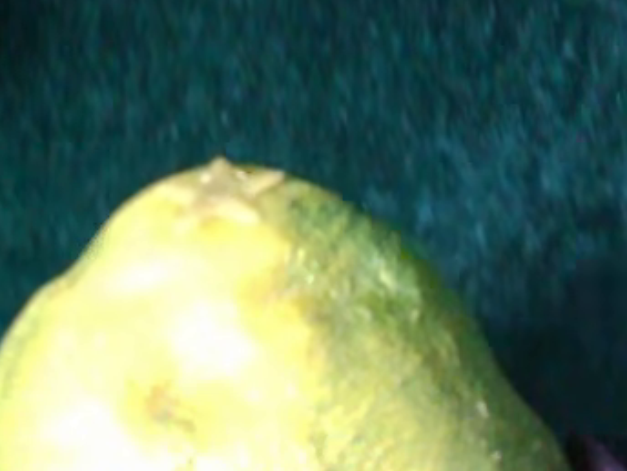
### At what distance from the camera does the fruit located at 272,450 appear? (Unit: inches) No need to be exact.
3 in

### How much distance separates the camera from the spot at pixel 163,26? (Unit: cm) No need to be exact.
21 cm

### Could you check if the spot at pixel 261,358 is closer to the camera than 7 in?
yes

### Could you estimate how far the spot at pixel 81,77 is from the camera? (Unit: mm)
213 mm

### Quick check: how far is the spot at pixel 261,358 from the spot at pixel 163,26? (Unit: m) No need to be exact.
0.14 m

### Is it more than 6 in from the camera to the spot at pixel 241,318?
no

